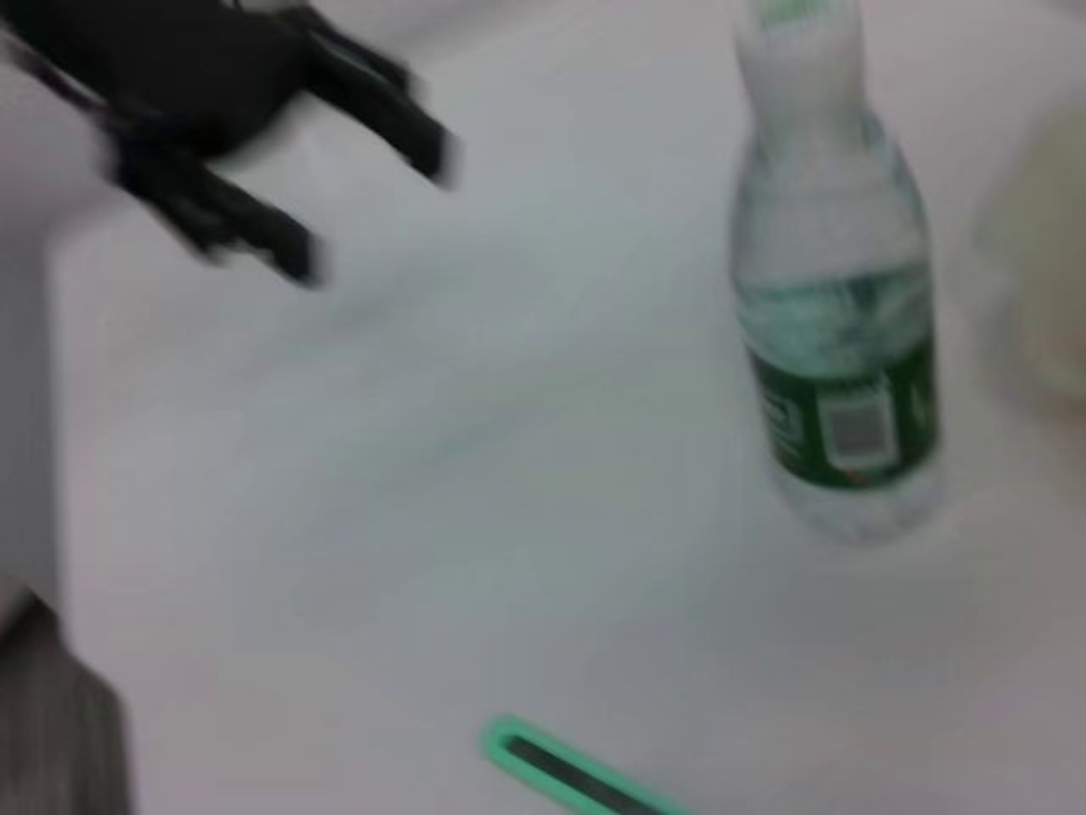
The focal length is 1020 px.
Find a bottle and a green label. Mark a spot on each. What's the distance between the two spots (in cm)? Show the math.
Bottle: at (832, 247), depth ≈ 29.3 cm
Green label: at (857, 432), depth ≈ 33.1 cm
Offset in the image plane ≈ 5.6 cm
Depth offset = 33.1 − 29.3 = 3.8 cm
Straight-line distance = √(offset in the image plane² + depth offset²) = √(5.6² + 3.8²) = 6.8 cm
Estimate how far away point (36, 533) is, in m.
0.885
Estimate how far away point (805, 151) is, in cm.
28.2
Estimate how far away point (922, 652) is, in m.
0.335
